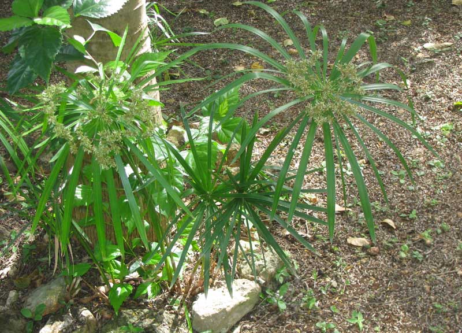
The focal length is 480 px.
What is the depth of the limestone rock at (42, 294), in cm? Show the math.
Edges: (23, 308), (66, 287)
Real size ≈ 22.7 cm
Apparent size = sqrt((66 - 23)^2 + (308 - 287)^2) = 48 px
Depth = focal length * real size / apparent size = 480 * 22.7 / 48 = 227.0 cm
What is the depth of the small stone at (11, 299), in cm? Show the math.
Edges: (15, 290), (8, 306)
Real size ≈ 8.5 cm
Apparent size = sqrt((15 - 8)^2 + (306 - 290)^2) = 17 px
Depth = focal length * real size / apparent size = 480 * 8.5 / 17 = 240.0 cm
